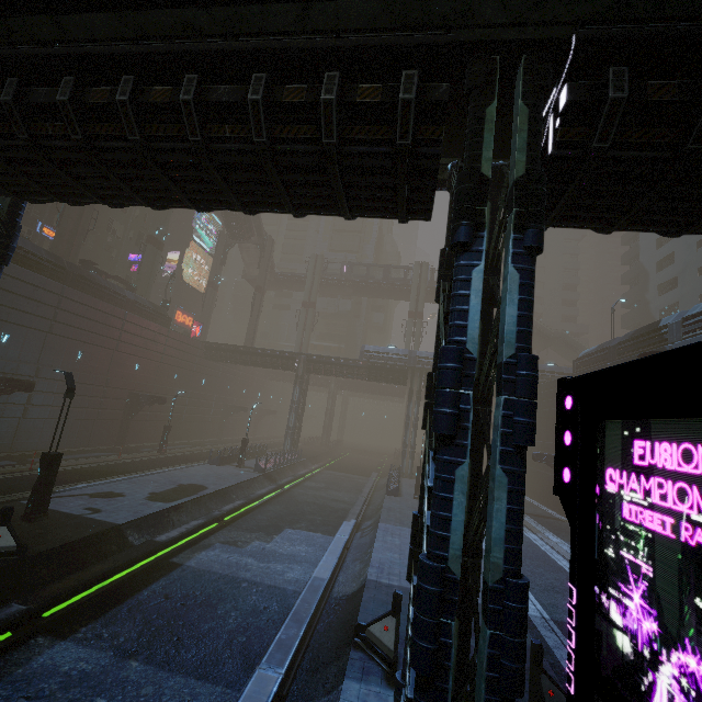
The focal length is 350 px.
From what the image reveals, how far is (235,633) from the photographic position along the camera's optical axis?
10.2 meters

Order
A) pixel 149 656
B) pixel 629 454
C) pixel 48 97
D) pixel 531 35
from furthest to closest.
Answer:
pixel 149 656
pixel 48 97
pixel 531 35
pixel 629 454

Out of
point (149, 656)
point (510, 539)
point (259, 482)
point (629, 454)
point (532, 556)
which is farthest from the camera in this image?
point (259, 482)

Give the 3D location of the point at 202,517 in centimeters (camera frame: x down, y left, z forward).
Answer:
(823, 736, 1739)

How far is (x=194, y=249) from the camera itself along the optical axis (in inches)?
2199

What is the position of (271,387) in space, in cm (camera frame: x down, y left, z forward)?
(707, 1529, 6750)

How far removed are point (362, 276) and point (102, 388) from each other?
38.4 meters

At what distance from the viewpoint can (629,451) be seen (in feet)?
7.87

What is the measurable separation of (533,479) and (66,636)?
3865 centimetres

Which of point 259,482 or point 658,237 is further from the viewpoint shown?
point 658,237

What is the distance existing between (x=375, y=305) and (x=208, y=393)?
123ft

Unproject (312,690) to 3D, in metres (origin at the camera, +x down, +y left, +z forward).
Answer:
(7.91, 0.91, 8.18)

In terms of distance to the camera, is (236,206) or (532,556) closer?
(236,206)

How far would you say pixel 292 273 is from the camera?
58.4m

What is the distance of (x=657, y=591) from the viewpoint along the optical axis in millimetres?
2010

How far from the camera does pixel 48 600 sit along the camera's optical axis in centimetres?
928

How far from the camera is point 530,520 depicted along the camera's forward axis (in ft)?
85.1

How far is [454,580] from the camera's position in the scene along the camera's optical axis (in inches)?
183

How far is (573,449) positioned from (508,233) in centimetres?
392

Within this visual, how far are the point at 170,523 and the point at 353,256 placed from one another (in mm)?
57785

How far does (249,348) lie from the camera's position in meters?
42.8

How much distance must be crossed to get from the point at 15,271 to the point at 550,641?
32.7m

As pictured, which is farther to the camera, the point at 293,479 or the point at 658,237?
the point at 658,237
